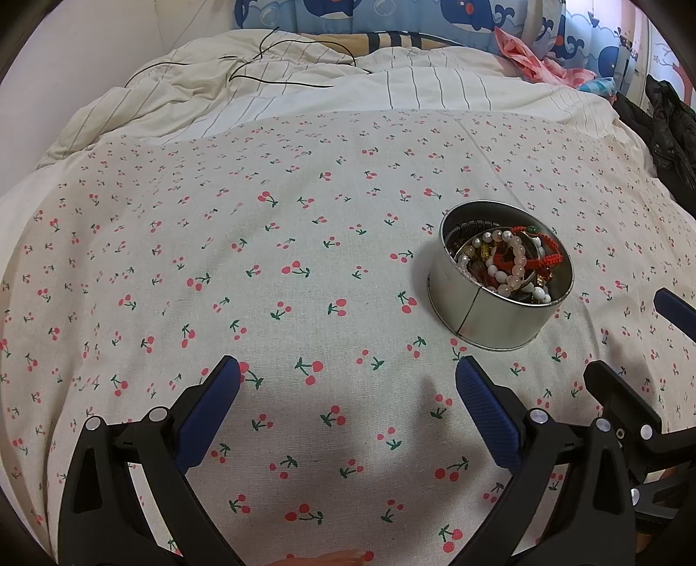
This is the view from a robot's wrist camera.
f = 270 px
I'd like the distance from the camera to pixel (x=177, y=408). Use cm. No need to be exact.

6

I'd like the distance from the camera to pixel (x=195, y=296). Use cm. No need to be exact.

18

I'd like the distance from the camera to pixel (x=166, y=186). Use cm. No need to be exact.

26

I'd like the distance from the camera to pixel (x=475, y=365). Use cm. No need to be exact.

10

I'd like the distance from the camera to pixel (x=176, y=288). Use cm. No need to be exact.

18

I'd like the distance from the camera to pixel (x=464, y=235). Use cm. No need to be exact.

18

